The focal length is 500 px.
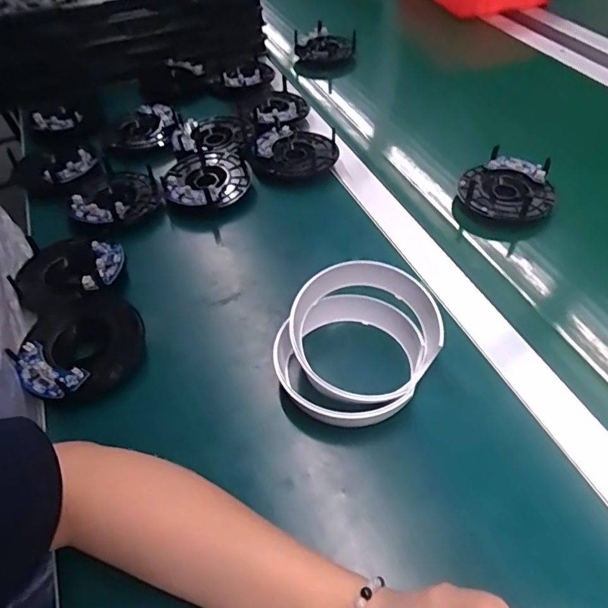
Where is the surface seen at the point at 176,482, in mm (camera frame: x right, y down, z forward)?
(-76, 106, 300)

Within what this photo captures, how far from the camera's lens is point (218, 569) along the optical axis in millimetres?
271

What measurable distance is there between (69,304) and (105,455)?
0.182 metres

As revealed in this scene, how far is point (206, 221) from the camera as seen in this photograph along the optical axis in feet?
1.819

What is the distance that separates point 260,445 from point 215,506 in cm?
9.0

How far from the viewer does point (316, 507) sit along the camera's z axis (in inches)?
13.61

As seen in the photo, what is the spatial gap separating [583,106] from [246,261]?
2.649ft

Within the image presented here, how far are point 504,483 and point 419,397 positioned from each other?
3.30 inches

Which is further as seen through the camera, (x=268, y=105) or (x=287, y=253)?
(x=268, y=105)

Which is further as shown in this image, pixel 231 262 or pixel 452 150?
pixel 452 150

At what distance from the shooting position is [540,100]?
1.001 metres

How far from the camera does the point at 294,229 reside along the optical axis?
0.542 m

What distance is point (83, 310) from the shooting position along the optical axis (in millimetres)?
442

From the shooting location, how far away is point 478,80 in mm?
1055

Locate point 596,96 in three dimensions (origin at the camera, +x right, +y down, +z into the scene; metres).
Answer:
(0.541, -0.383, 0.931)

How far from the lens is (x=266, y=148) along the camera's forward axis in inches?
23.64

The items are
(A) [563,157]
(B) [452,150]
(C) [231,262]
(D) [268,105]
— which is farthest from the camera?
(B) [452,150]

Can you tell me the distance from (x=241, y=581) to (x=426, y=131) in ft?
3.691

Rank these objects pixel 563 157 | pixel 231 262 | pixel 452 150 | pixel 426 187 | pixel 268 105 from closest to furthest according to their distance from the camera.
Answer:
pixel 231 262 → pixel 426 187 → pixel 268 105 → pixel 563 157 → pixel 452 150

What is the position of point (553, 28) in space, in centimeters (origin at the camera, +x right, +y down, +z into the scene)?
(43.9, -48.3, 88.5)

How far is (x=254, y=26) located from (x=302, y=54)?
8.5 centimetres

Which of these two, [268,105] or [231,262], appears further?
[268,105]

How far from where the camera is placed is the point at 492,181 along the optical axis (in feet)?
1.831
